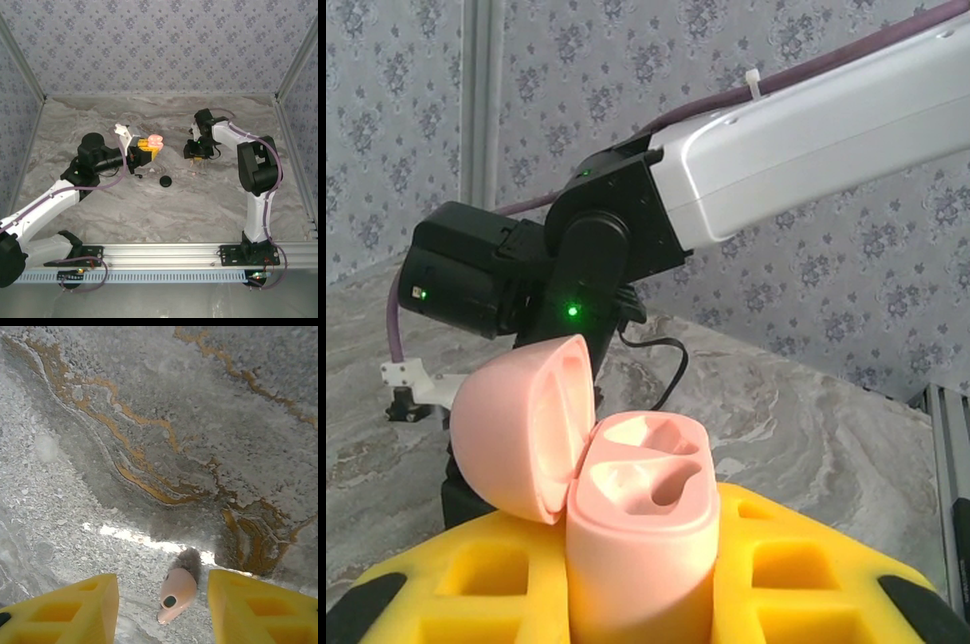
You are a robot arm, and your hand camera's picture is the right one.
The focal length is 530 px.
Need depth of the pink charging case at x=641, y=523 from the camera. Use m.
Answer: About 0.055 m.
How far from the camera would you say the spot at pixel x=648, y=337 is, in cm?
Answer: Close to 66.2 cm.
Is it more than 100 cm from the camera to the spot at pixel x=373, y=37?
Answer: no
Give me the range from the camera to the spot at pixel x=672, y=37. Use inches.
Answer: Roughly 25.1 in from the viewpoint.
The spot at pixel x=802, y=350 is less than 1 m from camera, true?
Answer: yes
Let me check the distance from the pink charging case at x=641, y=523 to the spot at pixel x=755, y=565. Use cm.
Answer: About 1.7 cm.
